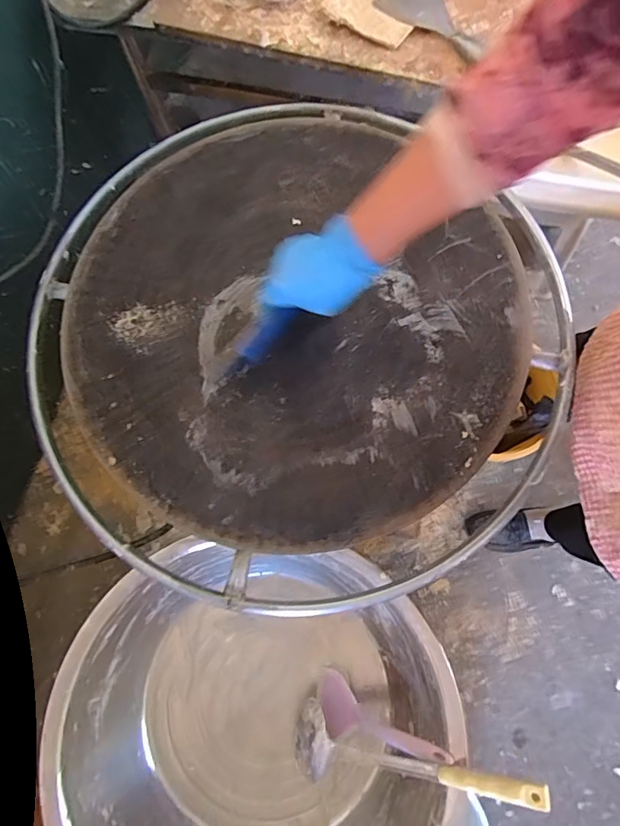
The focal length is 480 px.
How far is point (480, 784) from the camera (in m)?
0.619
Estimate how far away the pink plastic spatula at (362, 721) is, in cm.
70.9
